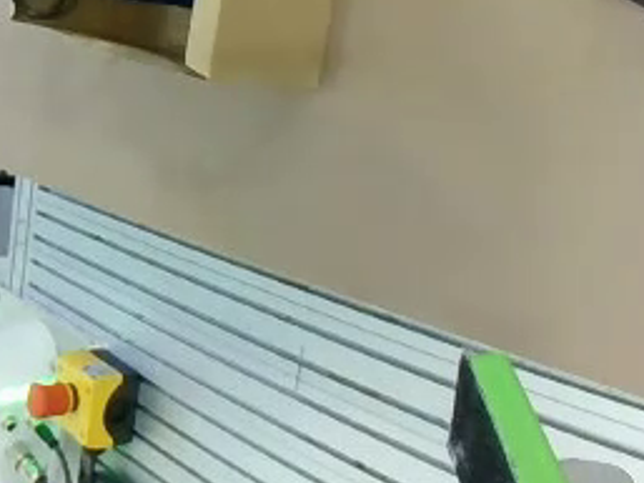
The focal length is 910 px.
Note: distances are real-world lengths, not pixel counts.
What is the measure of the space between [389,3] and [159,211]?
0.24 m

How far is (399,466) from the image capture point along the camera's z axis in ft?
2.20

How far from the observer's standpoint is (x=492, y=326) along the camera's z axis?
1.480 feet

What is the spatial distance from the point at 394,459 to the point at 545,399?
5.50 inches

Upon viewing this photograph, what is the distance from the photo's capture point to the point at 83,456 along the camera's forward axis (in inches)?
37.28

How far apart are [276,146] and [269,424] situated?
0.30 m

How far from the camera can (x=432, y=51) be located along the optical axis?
18.33 inches

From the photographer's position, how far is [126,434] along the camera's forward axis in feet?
2.99

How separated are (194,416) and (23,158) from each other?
28.7 centimetres

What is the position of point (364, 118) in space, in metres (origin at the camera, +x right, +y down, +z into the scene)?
(0.024, -0.068, 0.503)

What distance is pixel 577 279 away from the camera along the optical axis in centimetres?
41.6

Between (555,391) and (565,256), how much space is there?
0.19 metres

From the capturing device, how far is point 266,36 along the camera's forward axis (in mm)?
477

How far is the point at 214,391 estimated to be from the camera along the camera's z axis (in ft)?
2.69

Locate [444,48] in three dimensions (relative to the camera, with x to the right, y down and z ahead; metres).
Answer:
(0.065, -0.098, 0.461)

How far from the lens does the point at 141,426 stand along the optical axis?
0.90m

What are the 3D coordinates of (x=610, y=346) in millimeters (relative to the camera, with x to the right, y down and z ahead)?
(133, 50, 406)
